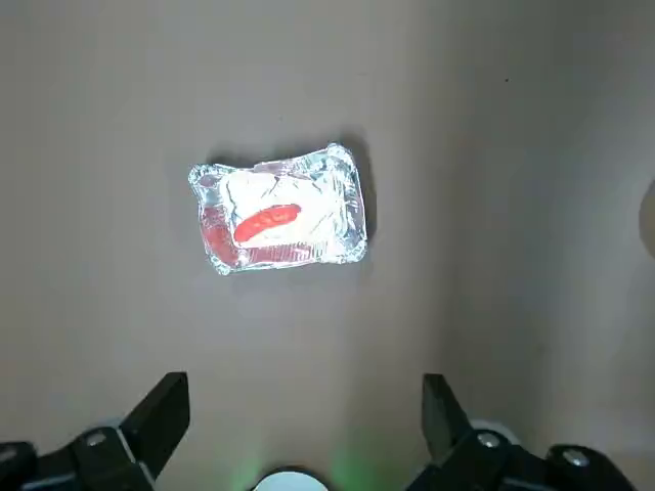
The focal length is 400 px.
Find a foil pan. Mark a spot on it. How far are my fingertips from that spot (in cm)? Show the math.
Where the fingertips would meet: at (308, 379), depth: about 15.6 cm
Foil pan: at (345, 179), depth: about 53.4 cm
Forward = object depth - fingertip depth = 53.4 - 15.6 = 37.8 cm
Right of the fingertips: about 3.0 cm
Down from the fingertips: about -14.7 cm
Total distance = sqrt(forward^2 + right^2 + down^2) = sqrt(37.8^2 + 3.0^2 + (-14.7)^2) = 40.7 cm
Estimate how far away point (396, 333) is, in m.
0.612
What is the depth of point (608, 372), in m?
0.607
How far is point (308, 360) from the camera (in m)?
0.634
